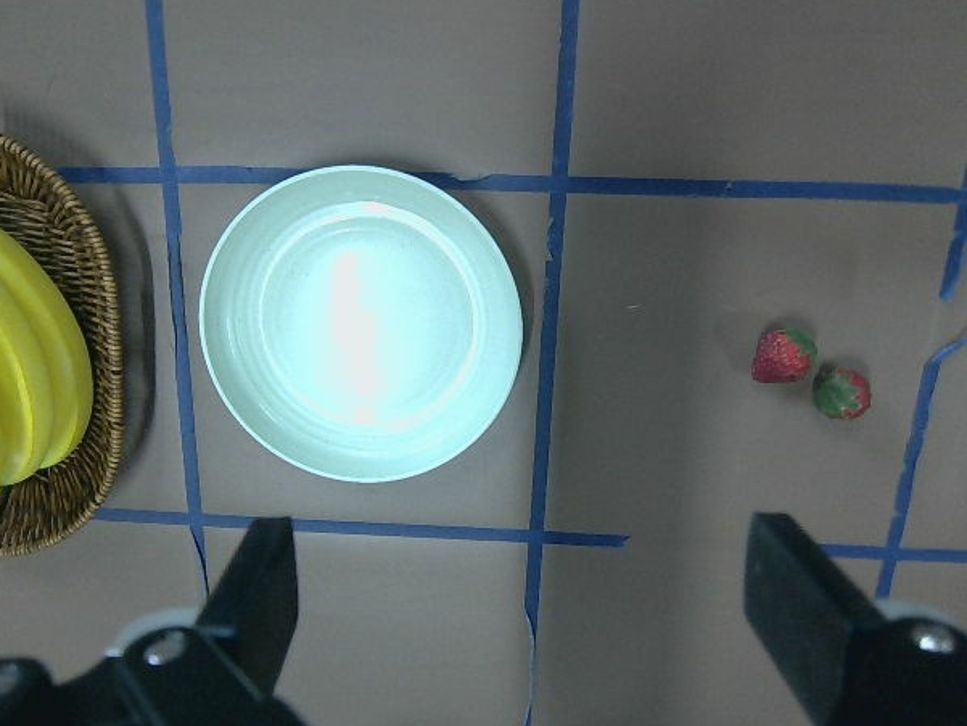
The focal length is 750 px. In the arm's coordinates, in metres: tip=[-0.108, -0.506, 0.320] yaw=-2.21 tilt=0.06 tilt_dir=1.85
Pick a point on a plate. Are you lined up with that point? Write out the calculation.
Plate: at (361, 322)
Spot straight below the gripper: (514, 288)
Gap right in the picture ≈ -0.096 m
Gap up in the picture ≈ -0.023 m
Picture right, in the arm's axes = (cos(yaw), sin(yaw)) = (cos(-2.21), sin(-2.21)) = (-0.597, -0.803)
Picture up, in the arm's axes = (-sin(yaw), cos(yaw)) = (0.803, -0.597)
Move = gap right × picture right + gap up × picture up = -0.096 × (-0.597, -0.803) + (-0.023) × (0.803, -0.597) = (0.039, 0.091) m
New position = tip + move = (-0.108, -0.506) + (0.039, 0.091) = (-0.069, -0.415) m
Length of the move = √(0.039² + 0.091²) = 0.099 m
Lined up (within 0.02 m)? 0.099 ≥ 0.02, so no
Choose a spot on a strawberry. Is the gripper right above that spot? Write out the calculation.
Strawberry: at (785, 353)
Spot straight below the gripper: (514, 288)
Gap right in the picture ≈ 0.159 m
Gap up in the picture ≈ -0.040 m
Picture right, in the arm's axes = (cos(yaw), sin(yaw)) = (cos(-2.21), sin(-2.21)) = (-0.597, -0.803)
Picture up, in the arm's axes = (-sin(yaw), cos(yaw)) = (0.803, -0.597)
Move = gap right × picture right + gap up × picture up = 0.159 × (-0.597, -0.803) + (-0.040) × (0.803, -0.597) = (-0.127, -0.104) m
New position = tip + move = (-0.108, -0.506) + (-0.127, -0.104) = (-0.235, -0.610) m
Length of the move = √((-0.127)² + (-0.104)²) = 0.164 m
Lined up (within 0.02 m)? 0.164 ≥ 0.02, so no
